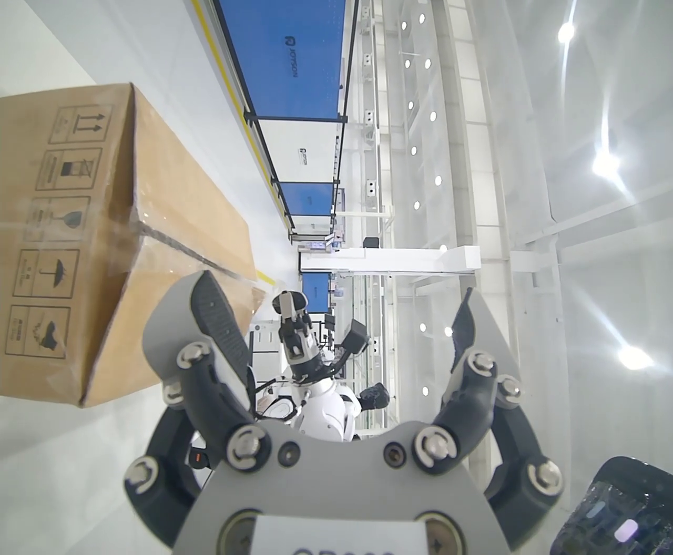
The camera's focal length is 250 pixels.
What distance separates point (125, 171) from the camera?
0.178 m.
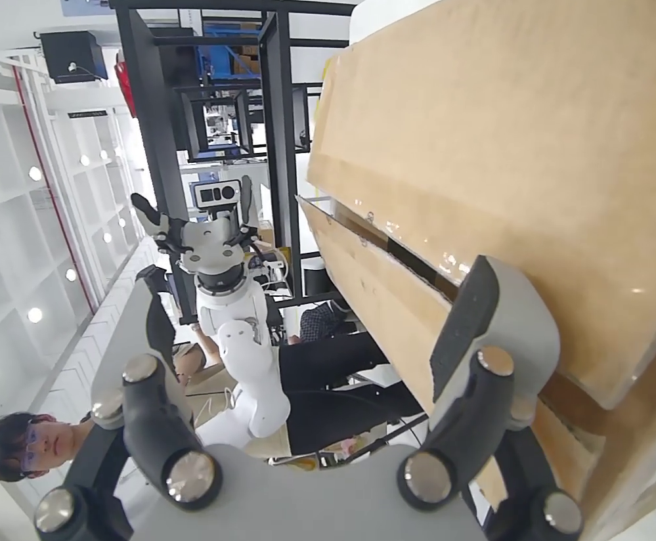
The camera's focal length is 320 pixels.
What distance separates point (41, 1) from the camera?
2.468 m.
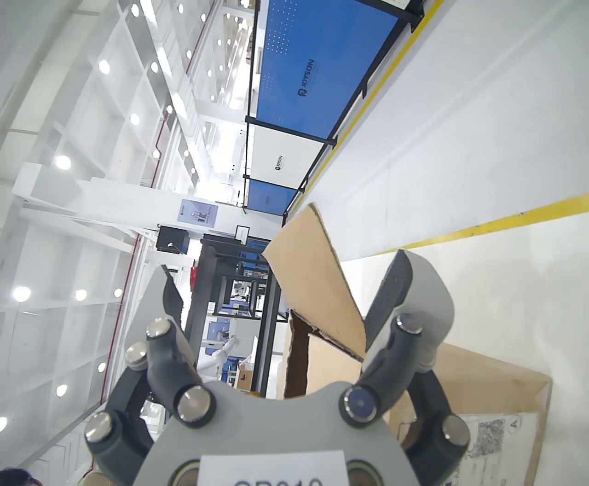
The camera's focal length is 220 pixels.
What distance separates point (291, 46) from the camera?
1.782 m.
